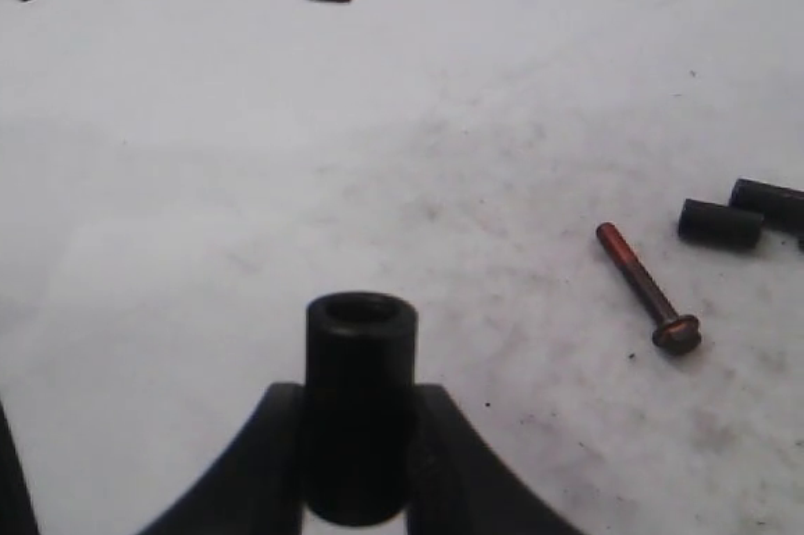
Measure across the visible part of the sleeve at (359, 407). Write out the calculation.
Physical size ~ 3.8 cm
Opposite edges: (355, 527), (363, 292)
Size in the image = sqrt((363 - 355)**2 + (527 - 292)**2) = 235 px
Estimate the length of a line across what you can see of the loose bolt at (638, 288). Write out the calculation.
Physical size ~ 6.7 cm
Opposite edges: (601, 246), (692, 350)
Size in the image = sqrt((692 - 601)**2 + (350 - 246)**2) = 138 px
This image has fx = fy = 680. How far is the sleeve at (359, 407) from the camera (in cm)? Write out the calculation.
Depth = focal length * physical size / size in the image = 680 * 3.8 / 235 = 11.0 cm
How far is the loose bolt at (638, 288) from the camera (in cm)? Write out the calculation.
Depth = focal length * physical size / size in the image = 680 * 6.7 / 138 = 33.0 cm
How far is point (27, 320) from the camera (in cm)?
36.8
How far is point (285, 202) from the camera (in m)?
0.391
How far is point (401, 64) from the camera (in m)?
0.451
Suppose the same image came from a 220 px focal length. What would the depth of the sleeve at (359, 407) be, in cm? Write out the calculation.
Depth = focal length * physical size / size in the image = 220 * 3.8 / 235 = 3.6 cm
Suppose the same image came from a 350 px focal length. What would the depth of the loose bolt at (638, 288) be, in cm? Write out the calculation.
Depth = focal length * physical size / size in the image = 350 * 6.7 / 138 = 17.0 cm
